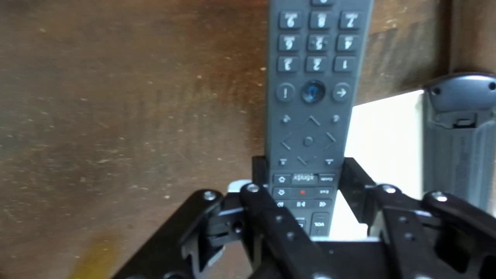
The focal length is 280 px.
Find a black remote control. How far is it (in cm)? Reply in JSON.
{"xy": [317, 27], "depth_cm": 12.6}
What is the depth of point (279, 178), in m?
0.160
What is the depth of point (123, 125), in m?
0.228
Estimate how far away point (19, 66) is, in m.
0.204
